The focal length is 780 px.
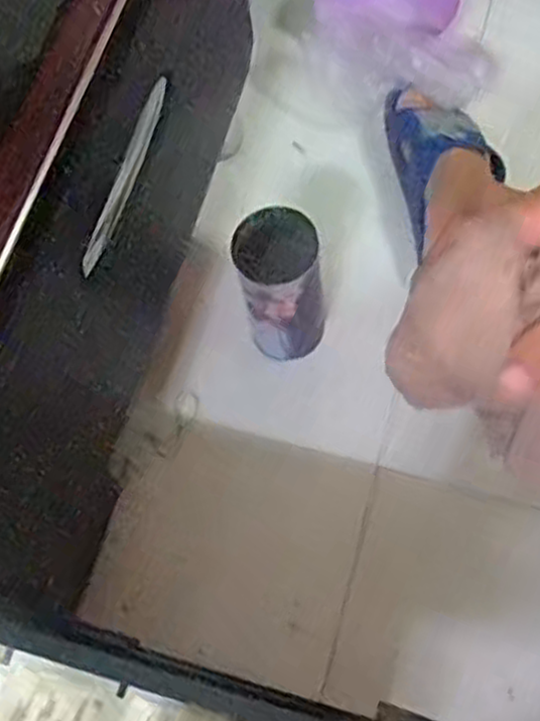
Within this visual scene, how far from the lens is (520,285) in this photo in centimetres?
29.4

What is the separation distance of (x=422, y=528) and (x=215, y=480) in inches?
7.17

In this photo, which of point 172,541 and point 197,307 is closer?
point 172,541

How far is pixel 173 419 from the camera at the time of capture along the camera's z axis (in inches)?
28.10

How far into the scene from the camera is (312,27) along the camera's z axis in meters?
0.82

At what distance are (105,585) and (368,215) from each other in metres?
0.44

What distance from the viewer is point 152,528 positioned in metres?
0.67

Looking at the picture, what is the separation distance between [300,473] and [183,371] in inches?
5.76

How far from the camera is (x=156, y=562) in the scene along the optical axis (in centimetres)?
65.2

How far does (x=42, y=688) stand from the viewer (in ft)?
1.43

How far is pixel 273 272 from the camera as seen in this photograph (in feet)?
1.97

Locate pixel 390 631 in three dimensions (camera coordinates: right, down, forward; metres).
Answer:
(0.096, 0.217, 0.622)

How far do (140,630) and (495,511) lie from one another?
1.004 ft

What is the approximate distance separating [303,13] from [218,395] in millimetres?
524

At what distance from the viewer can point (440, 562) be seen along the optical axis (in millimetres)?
643

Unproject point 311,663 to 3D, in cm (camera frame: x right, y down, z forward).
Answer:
(3.3, 23.9, 61.3)

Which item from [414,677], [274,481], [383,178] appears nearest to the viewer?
[414,677]

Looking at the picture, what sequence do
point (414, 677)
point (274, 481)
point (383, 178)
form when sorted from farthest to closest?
point (383, 178), point (274, 481), point (414, 677)

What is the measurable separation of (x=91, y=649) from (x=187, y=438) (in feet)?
0.99

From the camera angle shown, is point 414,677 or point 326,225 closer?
point 414,677

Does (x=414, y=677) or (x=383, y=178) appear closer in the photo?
(x=414, y=677)

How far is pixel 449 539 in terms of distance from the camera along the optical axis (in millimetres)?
649

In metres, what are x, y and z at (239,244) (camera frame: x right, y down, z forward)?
(-0.024, -0.088, 0.598)
